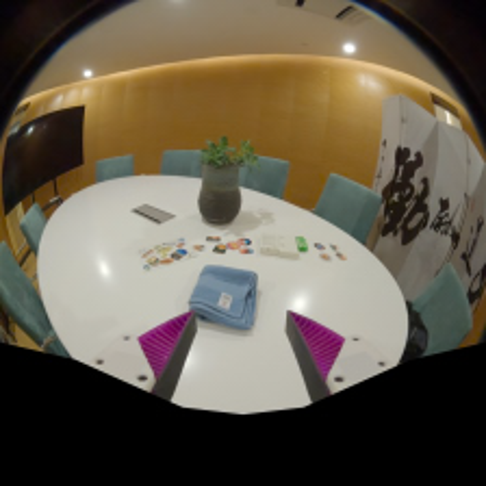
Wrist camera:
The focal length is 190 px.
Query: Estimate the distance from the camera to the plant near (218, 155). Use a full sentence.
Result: The distance from the camera to the plant near (218, 155) is 68.3 cm.
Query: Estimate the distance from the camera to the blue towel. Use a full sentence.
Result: The distance from the camera to the blue towel is 48.4 cm.
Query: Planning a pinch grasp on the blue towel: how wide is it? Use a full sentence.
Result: The blue towel is roughly 16.8 cm across.
